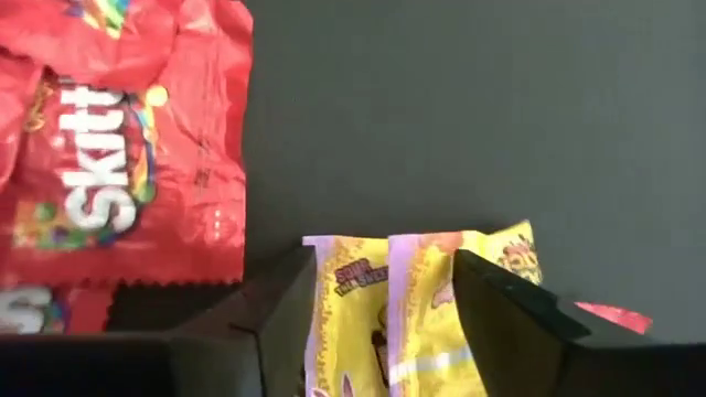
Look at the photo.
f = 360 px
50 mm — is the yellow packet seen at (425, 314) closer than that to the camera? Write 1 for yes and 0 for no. 0
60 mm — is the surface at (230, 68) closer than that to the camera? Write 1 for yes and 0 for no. 0
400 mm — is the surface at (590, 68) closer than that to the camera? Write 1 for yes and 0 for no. 1
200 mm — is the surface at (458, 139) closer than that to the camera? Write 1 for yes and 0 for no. 1
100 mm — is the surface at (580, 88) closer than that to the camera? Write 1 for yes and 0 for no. 0
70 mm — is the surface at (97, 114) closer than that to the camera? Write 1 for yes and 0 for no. 0
